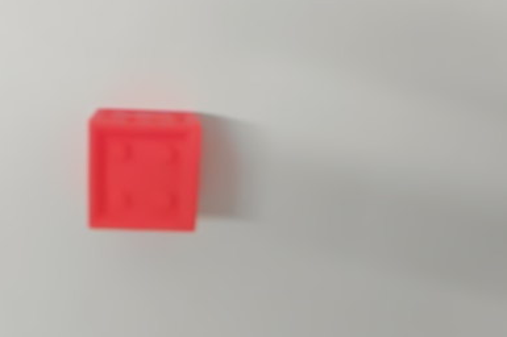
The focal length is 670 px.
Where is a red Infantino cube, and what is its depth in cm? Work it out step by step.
Position in the image: (142, 152)
Endpoints: (89, 168), (197, 172)
Size in the image = √((197 − 89)² + (172 − 168)²) = 108 px
True size ≈ 5.2 cm
Distance from the camera = focal length × true size ÷ size in the image = 670 × 5.2 ÷ 108 = 32.3 cm
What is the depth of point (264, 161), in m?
0.370
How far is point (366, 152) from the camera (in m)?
0.369
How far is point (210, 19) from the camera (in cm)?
34.9
